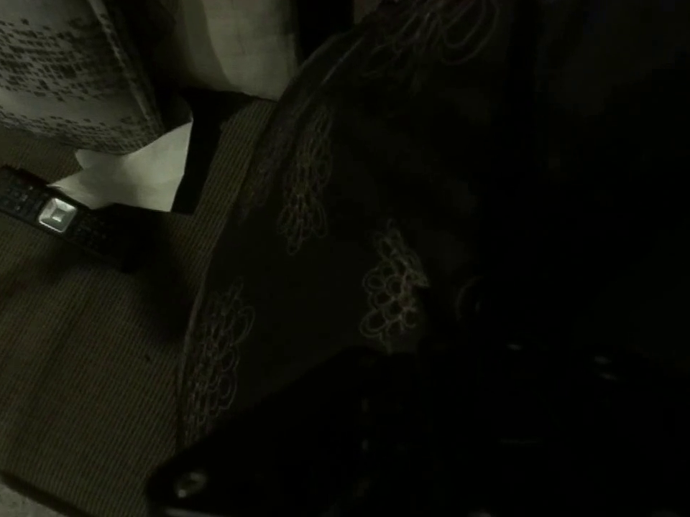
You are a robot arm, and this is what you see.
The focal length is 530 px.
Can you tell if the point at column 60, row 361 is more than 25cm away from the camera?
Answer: yep
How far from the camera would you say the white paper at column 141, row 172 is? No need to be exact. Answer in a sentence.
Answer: The camera is separated from the white paper at column 141, row 172 by 59cm.
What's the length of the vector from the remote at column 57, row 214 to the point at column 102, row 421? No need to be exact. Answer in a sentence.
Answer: As the crow flies, the remote at column 57, row 214 to the point at column 102, row 421 is 23cm.
